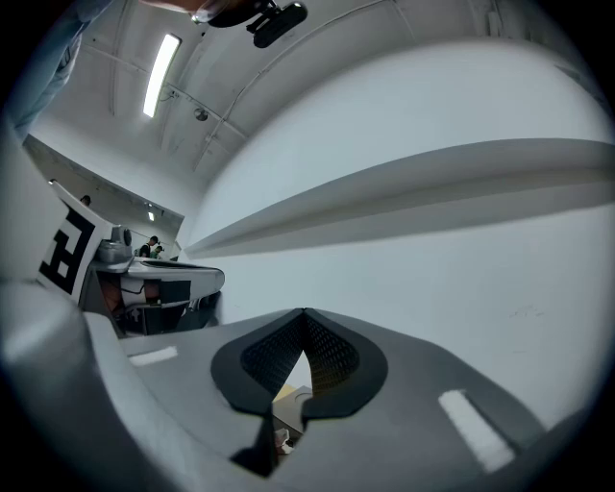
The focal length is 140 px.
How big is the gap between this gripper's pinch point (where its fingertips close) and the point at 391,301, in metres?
0.404

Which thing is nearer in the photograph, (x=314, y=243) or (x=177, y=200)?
(x=314, y=243)

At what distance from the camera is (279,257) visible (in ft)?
2.474

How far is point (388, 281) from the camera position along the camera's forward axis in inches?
16.36

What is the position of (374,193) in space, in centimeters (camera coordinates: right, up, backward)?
(23.7, 18.0, -48.3)

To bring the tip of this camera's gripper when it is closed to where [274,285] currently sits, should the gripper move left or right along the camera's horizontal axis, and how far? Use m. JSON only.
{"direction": "left", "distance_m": 0.167}

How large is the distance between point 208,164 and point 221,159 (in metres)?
0.409

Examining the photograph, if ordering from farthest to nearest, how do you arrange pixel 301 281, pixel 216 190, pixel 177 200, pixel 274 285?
pixel 177 200
pixel 216 190
pixel 274 285
pixel 301 281

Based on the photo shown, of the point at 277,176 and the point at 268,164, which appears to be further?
the point at 268,164

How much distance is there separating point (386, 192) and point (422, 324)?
1.440 feet

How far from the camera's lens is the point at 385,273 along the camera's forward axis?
0.429m

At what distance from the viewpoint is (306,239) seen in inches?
26.77

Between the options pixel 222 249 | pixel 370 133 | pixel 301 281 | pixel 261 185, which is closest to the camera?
pixel 370 133

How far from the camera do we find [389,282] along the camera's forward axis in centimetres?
41.3

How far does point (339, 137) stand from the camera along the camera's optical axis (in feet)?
1.727

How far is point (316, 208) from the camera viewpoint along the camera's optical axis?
0.621 m

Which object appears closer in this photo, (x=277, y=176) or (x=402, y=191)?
(x=402, y=191)

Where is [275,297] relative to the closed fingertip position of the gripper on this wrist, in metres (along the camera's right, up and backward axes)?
(-0.157, -0.213, -0.568)

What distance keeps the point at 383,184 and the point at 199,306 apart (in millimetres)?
1380

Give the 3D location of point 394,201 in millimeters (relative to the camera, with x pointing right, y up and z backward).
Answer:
(316, 155, -478)

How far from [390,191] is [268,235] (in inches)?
27.38

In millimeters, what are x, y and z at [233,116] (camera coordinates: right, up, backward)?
(-1055, 1789, -1520)

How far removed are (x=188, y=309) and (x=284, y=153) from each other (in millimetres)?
1371

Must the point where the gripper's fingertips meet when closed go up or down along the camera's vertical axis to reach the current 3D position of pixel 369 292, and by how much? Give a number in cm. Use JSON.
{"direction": "down", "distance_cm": 10.8}

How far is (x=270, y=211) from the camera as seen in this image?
0.698 meters

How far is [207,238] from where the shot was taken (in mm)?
1293

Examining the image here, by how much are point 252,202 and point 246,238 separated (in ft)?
1.153
